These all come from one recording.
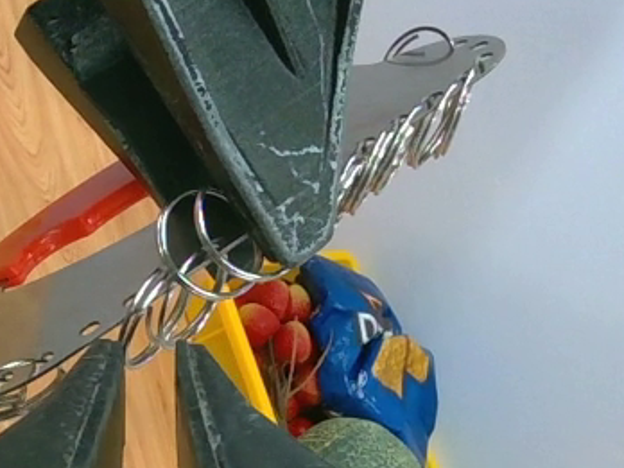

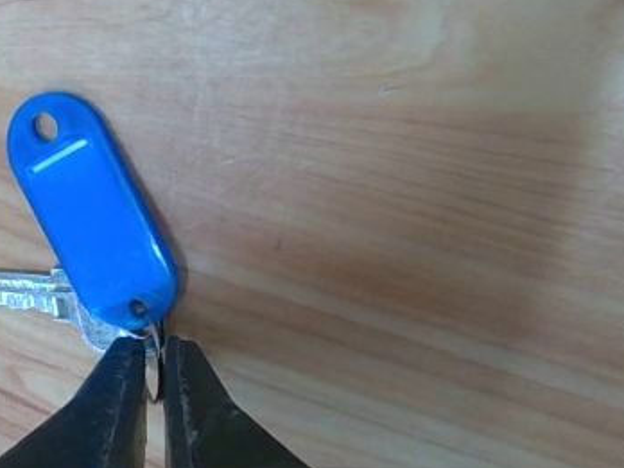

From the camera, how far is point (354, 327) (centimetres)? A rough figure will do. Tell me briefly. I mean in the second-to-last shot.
Roughly 73 cm from the viewpoint.
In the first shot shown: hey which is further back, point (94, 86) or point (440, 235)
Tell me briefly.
Point (440, 235), by depth.
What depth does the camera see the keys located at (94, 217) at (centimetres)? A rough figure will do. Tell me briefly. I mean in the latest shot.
14 cm or so.
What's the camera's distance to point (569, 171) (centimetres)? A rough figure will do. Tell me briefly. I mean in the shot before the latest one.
About 78 cm from the camera.
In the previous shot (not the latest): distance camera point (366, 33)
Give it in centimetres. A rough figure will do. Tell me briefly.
88 cm or so.
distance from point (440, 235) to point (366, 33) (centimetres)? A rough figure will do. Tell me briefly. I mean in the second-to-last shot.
The distance is about 24 cm.
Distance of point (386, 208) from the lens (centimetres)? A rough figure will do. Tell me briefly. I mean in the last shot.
It's 13 cm away.
